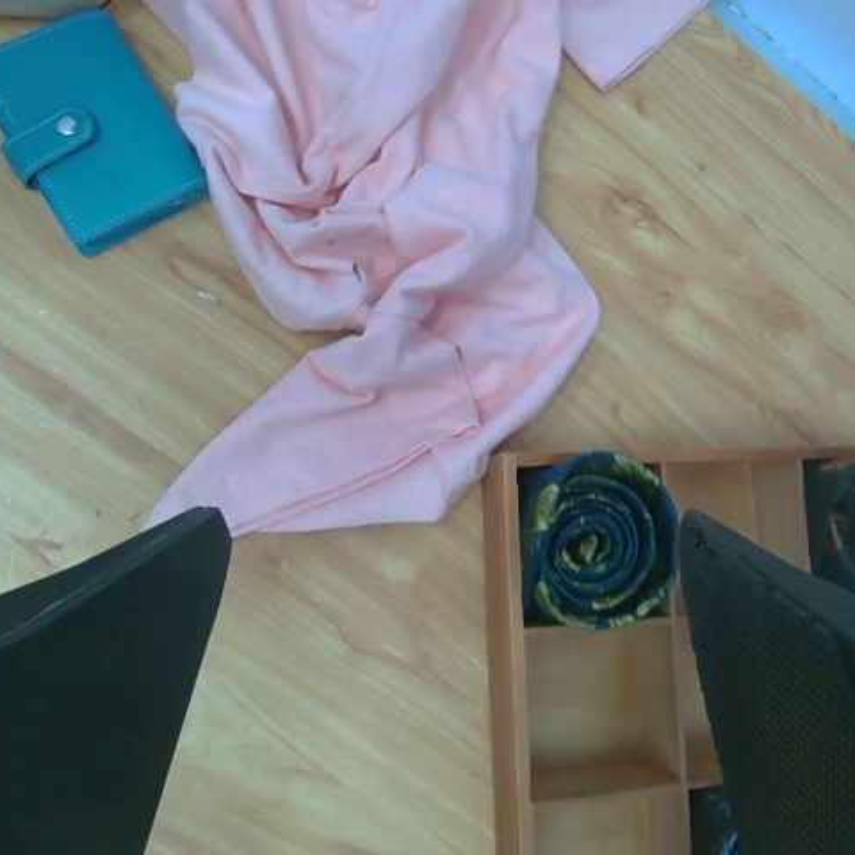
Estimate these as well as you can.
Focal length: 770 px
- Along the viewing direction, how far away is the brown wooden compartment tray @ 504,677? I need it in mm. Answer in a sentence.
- It's roughly 385 millimeters from the lens.
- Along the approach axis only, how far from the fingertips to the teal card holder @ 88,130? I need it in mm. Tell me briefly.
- Something like 273 millimeters.
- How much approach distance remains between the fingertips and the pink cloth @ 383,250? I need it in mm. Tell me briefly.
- Something like 243 millimeters.
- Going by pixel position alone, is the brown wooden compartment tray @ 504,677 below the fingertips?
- Yes.
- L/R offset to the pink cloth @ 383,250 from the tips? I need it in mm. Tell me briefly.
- Around 42 millimeters left.
